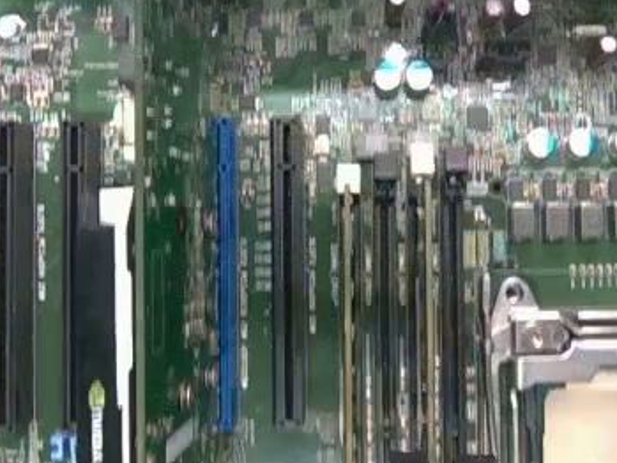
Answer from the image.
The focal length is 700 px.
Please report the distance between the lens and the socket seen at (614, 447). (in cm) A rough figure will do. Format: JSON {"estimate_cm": 20}
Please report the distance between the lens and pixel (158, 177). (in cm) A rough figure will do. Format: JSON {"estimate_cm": 15}
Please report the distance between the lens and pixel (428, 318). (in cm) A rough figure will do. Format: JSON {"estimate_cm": 21}
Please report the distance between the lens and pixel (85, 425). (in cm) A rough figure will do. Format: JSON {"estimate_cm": 15}
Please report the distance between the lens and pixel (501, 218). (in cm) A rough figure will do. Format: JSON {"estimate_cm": 21}
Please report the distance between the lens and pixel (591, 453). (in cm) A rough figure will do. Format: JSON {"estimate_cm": 20}
